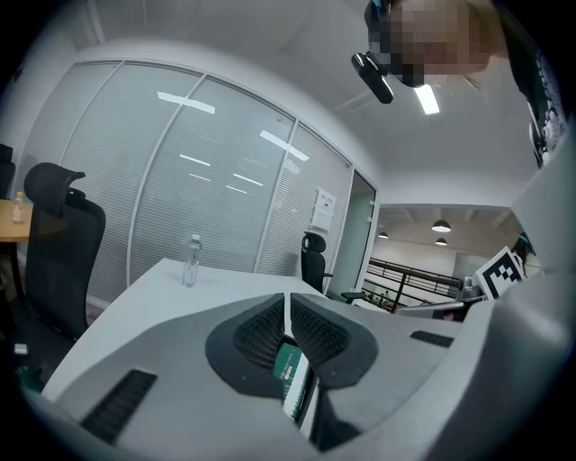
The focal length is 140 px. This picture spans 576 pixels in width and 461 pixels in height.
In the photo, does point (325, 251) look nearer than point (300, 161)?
No

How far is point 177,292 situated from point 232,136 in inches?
48.40

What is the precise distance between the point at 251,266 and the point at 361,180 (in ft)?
7.147

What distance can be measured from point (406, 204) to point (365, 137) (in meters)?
1.443

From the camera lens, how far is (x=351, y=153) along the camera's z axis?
1825 mm

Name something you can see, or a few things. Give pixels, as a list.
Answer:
- clear water bottle (191, 262)
- green pack (291, 366)

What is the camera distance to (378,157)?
2.266 metres

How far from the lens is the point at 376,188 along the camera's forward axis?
2258 millimetres

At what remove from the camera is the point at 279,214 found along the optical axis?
1.312 meters

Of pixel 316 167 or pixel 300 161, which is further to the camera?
pixel 316 167

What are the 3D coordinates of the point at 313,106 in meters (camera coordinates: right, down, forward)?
(0.364, -1.658, 1.427)

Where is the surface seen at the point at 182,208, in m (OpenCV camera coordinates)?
(-0.802, -0.170, 0.891)

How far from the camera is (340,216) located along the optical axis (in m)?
1.769

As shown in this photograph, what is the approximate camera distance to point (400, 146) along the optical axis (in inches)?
82.02

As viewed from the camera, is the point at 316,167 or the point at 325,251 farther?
the point at 325,251

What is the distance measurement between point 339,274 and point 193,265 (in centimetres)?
233.2

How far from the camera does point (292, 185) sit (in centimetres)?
135.4

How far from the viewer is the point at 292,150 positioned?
1.325 m
